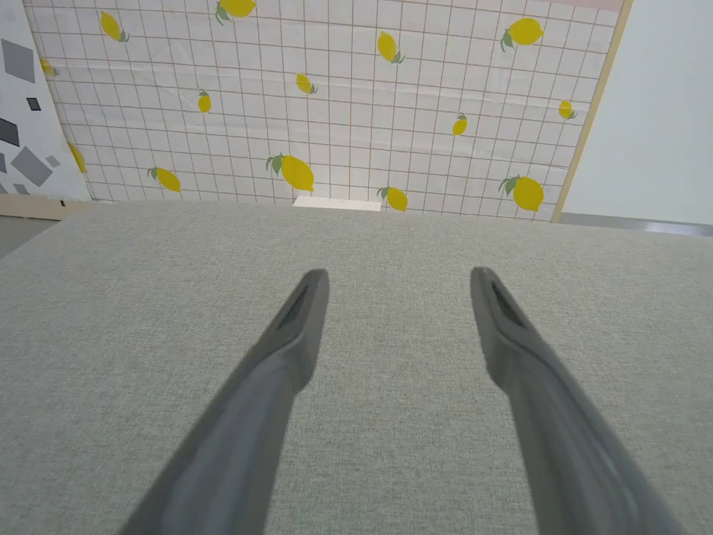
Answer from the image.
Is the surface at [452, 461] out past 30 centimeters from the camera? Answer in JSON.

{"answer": false}

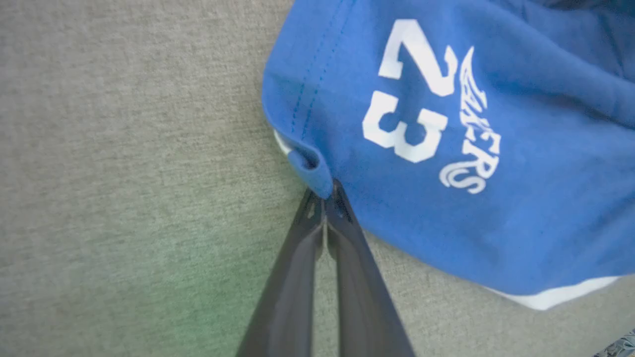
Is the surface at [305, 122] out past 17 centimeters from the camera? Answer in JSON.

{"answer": false}

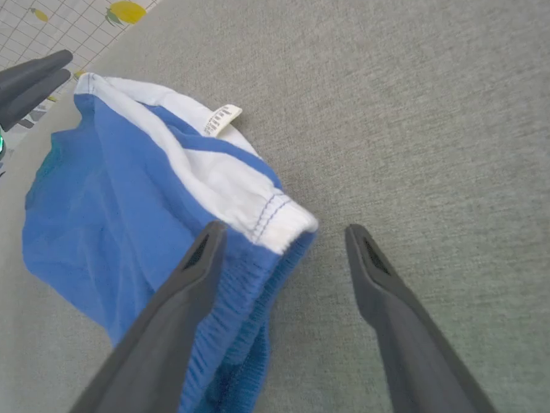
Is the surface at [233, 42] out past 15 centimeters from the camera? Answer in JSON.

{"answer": true}

